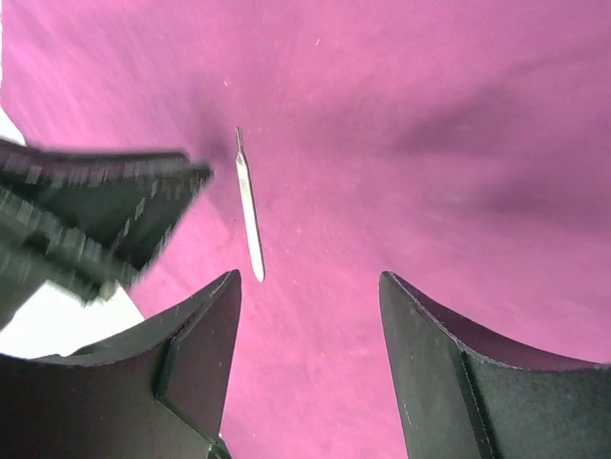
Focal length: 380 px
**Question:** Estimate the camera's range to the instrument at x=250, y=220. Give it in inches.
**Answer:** ~10.6 inches

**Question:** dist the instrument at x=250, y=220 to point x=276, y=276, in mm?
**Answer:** ~47 millimetres

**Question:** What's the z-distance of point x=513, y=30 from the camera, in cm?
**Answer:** ~12.7 centimetres

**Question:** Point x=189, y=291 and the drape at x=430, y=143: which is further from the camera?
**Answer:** point x=189, y=291

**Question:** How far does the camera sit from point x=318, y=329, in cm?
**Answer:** ~27.8 centimetres

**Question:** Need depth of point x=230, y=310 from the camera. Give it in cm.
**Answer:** ~12.8 centimetres

